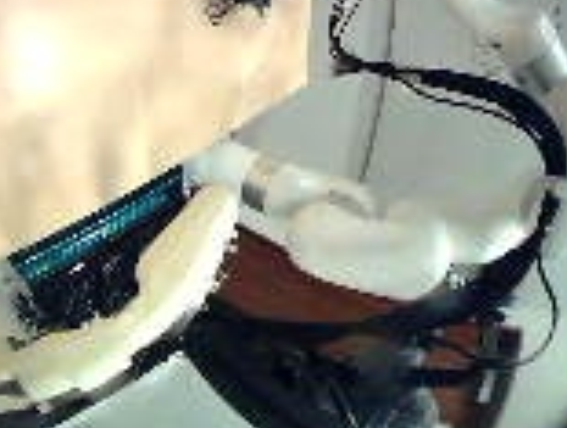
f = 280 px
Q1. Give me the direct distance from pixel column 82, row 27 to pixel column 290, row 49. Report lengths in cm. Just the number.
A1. 53.1

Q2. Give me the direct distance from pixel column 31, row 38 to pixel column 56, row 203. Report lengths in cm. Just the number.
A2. 19.7

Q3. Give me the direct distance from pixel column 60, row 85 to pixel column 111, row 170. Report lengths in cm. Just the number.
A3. 13.7

